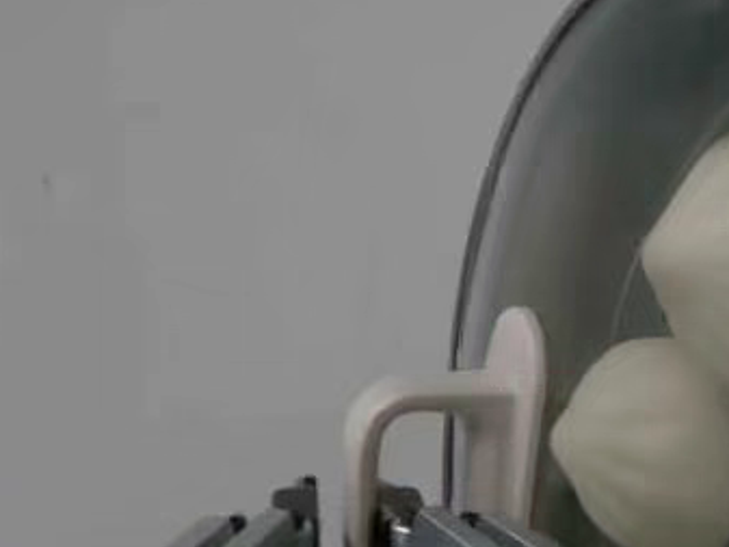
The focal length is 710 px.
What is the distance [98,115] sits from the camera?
1.558ft

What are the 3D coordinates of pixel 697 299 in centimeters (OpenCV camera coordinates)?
(8.8, 0.7, 19.6)

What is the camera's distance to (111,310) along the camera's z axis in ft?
1.578

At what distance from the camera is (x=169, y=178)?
0.481 meters

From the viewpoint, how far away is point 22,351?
0.476 meters

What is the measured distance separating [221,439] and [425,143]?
25.0 centimetres

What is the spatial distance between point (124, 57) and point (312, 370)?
0.811 ft

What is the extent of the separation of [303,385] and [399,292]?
0.307ft

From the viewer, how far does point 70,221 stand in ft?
1.563

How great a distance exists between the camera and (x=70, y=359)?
48.0 cm

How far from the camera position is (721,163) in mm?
200

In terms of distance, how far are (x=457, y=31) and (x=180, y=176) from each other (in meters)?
0.209

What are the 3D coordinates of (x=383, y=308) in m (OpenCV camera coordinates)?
(0.012, 0.025, 0.501)

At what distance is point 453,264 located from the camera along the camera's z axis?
503mm

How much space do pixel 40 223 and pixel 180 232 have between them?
0.318ft

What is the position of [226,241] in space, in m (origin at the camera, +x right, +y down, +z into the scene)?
(-0.096, -0.022, 0.488)

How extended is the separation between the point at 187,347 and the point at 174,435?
65 mm

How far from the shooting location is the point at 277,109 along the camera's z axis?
48.6 centimetres
